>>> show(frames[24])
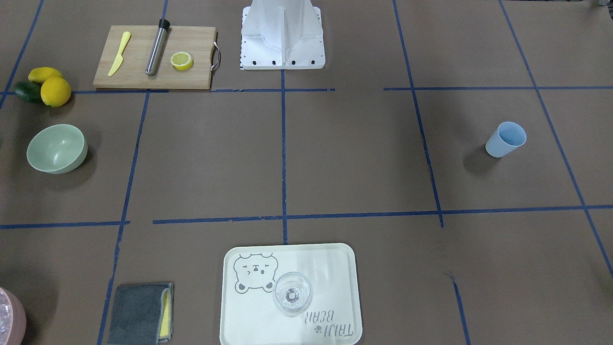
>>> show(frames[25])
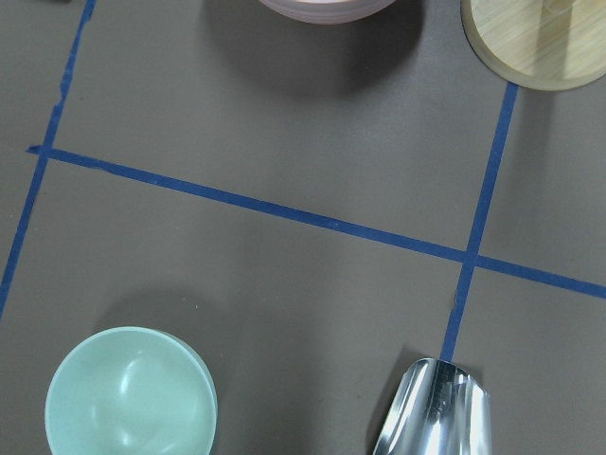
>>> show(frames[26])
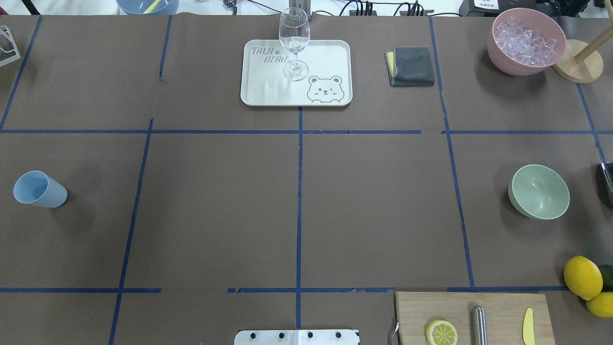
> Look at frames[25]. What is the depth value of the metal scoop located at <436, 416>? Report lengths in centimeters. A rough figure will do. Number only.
35
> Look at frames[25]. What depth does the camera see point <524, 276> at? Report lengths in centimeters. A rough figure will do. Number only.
37
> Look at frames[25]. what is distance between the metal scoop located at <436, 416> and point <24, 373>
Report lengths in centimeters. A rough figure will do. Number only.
37
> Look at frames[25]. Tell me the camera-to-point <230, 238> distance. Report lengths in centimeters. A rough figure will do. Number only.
39
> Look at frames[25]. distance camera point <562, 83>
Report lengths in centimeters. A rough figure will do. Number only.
38
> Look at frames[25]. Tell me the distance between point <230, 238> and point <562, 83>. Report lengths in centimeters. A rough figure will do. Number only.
32
